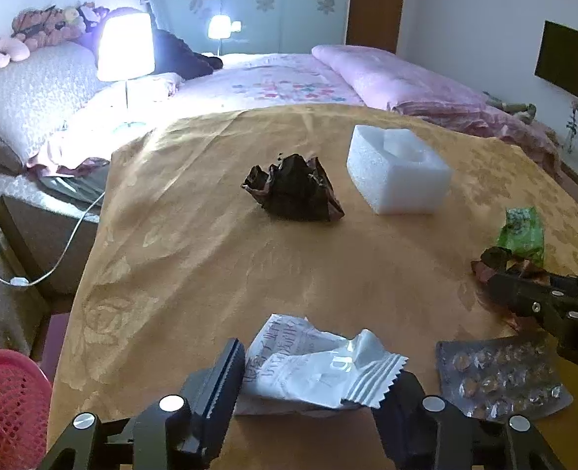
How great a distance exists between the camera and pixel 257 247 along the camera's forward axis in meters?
0.19

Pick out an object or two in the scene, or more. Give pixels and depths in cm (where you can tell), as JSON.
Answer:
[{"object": "lit lamp", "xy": [125, 45], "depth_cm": 59.4}, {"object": "bed", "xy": [300, 78], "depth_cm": 125.2}, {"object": "crumpled white wrapper", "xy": [300, 364], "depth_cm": 9.5}, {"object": "yellow tablecloth", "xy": [203, 265], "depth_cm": 17.3}, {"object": "cable", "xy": [68, 246]}]

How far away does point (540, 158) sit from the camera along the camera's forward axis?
82.2cm

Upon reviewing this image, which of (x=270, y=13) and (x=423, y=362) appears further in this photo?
(x=270, y=13)

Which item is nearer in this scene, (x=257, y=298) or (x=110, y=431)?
(x=110, y=431)

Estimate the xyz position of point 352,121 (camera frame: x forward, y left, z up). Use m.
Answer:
(0.380, -0.082, 0.152)

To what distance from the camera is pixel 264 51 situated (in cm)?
310.4

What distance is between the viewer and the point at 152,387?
0.11 meters

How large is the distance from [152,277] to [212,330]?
0.05 meters

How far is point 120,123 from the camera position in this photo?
2.676 ft

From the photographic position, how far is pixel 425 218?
0.22 metres

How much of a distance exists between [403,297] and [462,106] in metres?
0.89

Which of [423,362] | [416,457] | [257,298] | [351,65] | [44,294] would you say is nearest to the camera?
[416,457]

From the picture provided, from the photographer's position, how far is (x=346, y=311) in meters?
0.15

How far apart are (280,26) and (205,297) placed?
370.9 cm

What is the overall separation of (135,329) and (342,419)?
0.11 m

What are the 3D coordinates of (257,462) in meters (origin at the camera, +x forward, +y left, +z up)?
(0.094, 0.013, -0.087)

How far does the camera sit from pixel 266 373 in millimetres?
93
